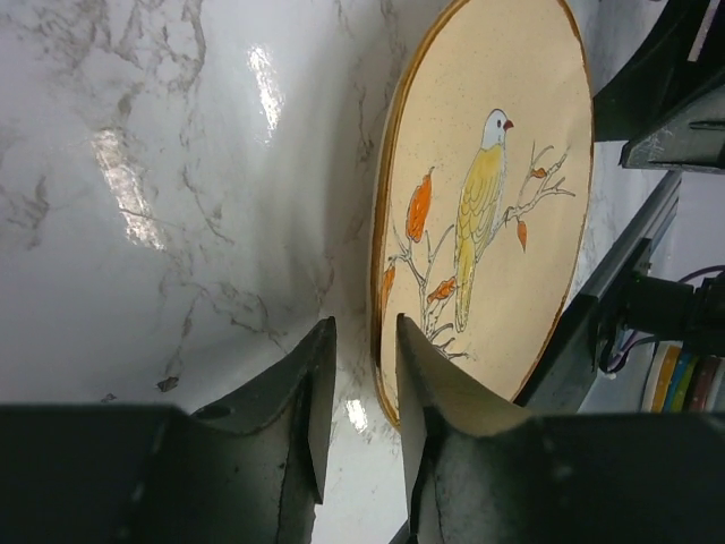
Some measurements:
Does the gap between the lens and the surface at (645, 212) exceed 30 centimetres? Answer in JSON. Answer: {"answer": true}
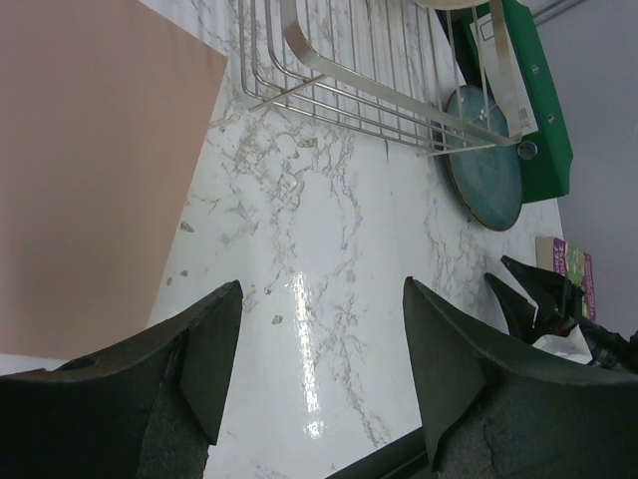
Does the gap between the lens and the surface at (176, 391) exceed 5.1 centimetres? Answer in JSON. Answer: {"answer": true}
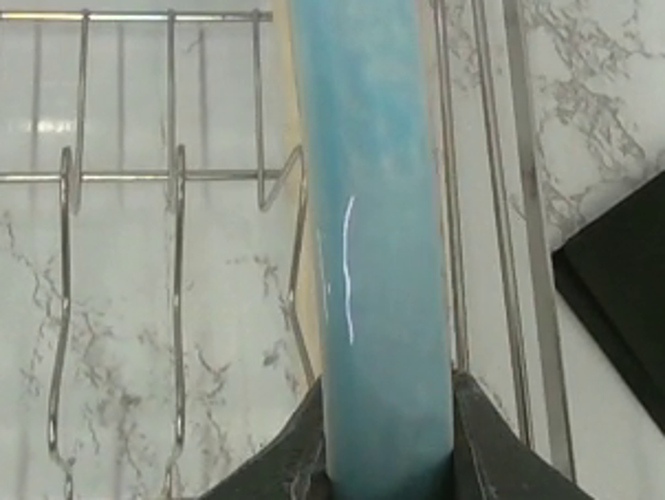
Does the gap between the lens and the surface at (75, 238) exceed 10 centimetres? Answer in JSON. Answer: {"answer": true}
